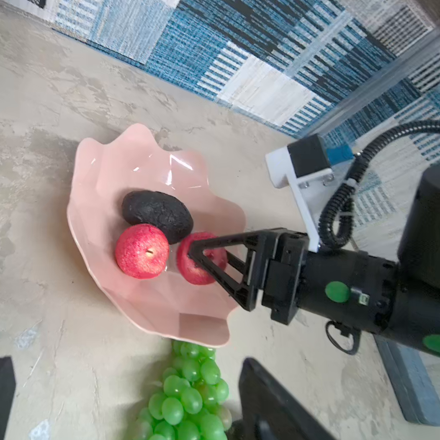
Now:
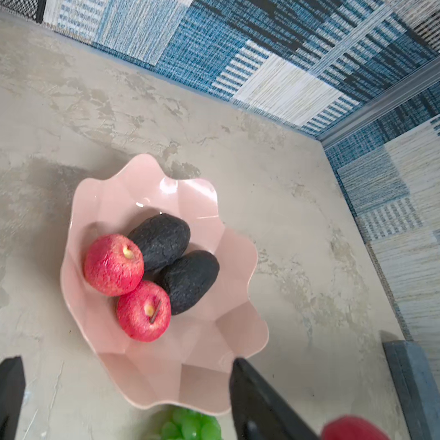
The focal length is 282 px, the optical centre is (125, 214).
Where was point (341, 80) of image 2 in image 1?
[314, 81]
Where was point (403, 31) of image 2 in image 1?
[364, 35]
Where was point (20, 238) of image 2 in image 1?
[24, 196]
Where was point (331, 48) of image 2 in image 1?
[303, 51]
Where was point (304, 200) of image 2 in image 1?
[286, 188]
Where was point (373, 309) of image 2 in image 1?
hidden
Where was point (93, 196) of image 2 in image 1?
[93, 158]
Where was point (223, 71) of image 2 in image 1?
[207, 71]
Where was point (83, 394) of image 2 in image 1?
[87, 339]
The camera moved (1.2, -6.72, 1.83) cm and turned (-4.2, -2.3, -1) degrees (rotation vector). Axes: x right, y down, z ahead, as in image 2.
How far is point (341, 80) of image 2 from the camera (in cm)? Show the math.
Same point in image 1: (314, 81)
Lens distortion: small, but non-square pixels can throw off triangulation
Depth ~ 63.9 cm
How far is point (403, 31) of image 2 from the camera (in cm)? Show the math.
Same point in image 1: (364, 35)
Lens distortion: small, but non-square pixels can throw off triangulation
Depth ~ 55.0 cm
